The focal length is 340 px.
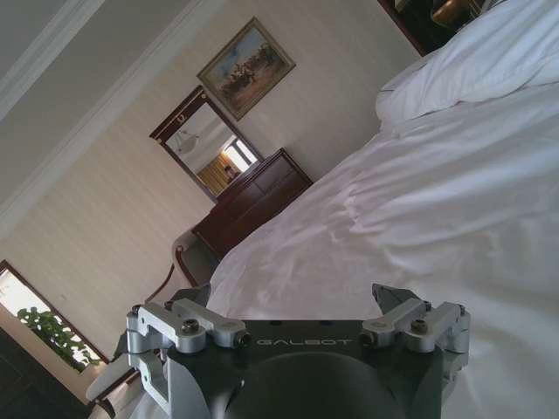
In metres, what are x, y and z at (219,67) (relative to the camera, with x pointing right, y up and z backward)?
(-0.561, 1.441, -3.383)

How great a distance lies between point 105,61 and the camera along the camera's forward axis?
298.3cm

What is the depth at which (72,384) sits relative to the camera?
174.29 inches

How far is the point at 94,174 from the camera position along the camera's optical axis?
12.043 feet

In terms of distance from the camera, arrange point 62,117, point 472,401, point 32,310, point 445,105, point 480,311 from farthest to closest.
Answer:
point 32,310
point 62,117
point 445,105
point 480,311
point 472,401

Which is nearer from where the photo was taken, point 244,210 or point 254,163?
point 244,210

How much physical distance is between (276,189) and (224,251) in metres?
0.784

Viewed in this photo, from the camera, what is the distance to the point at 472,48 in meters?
0.730

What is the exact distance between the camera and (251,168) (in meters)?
3.515

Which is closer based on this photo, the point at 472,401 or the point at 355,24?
the point at 472,401

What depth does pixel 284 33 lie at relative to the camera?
3.290 meters

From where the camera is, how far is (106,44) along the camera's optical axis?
2829 mm

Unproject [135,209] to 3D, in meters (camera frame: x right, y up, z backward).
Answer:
(-1.528, 0.040, -3.719)

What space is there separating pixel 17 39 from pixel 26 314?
3.551m

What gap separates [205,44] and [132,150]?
1.318 m

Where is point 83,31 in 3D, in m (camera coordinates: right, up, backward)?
(-1.424, 1.339, -2.504)

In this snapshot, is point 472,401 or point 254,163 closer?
point 472,401

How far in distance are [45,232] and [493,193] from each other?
445.6 cm

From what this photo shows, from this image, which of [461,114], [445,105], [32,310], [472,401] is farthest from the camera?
[32,310]

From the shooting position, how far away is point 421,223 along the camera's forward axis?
0.500m

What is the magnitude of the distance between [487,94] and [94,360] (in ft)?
18.186

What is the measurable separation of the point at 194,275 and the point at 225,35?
7.637 ft

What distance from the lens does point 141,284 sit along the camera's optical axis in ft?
12.728
